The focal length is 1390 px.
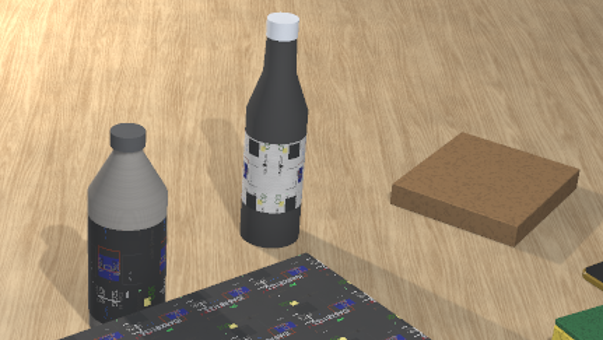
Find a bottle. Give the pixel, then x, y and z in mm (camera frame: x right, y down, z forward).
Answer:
(274, 143), at (-25, -25, 1321)

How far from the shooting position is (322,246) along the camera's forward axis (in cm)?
138.4

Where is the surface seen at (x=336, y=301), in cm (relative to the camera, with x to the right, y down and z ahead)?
(3.0, 11.3, 119.6)

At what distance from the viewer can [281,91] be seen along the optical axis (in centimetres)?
130.7

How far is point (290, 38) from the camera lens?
1.290 metres

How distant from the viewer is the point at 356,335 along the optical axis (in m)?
1.152

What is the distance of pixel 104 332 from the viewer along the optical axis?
3.709ft

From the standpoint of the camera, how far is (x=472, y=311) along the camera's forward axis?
1297mm

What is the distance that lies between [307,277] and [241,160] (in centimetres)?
33.8

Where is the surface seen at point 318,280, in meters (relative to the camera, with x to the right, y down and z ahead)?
(0.015, 0.098, 1.224)

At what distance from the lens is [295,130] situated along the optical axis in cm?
132.2

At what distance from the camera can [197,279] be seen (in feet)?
4.313
